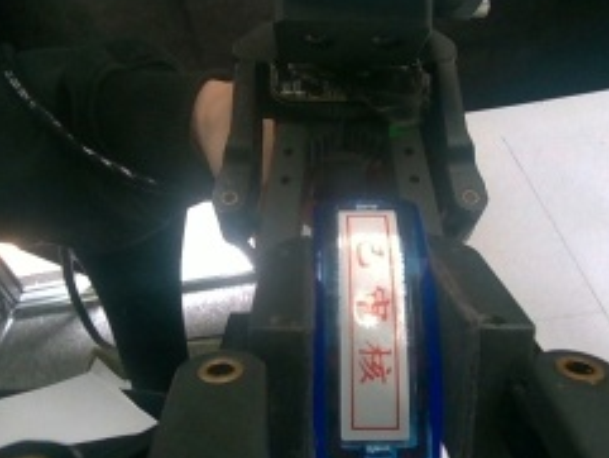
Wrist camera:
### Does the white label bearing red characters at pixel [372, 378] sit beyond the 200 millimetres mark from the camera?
no

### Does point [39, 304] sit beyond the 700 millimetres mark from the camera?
yes

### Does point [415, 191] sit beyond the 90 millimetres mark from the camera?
yes

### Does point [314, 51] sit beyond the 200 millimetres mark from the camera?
no

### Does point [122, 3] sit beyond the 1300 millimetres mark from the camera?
no

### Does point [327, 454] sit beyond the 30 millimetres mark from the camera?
yes

